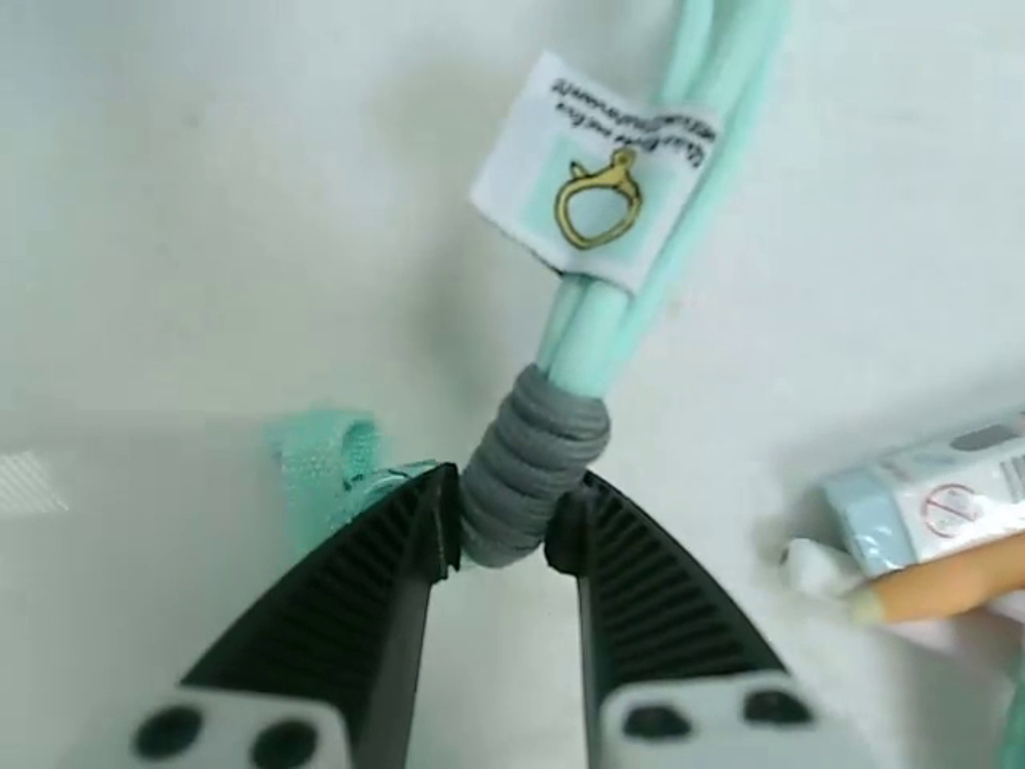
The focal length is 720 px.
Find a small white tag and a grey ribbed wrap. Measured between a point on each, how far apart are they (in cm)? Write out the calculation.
Small white tag: pixel (588, 177), depth ≈ 11.7 cm
Grey ribbed wrap: pixel (535, 452), depth ≈ 11.9 cm
Offset across the image ≈ 4.6 cm
Depth offset = 11.9 - 11.7 = 0.2 cm
Total distance = √(offset across the image² + depth offset²) = √(4.6² + 0.2²) = 4.6 cm
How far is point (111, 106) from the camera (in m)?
0.167
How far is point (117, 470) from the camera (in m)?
0.180
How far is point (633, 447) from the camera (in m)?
0.159
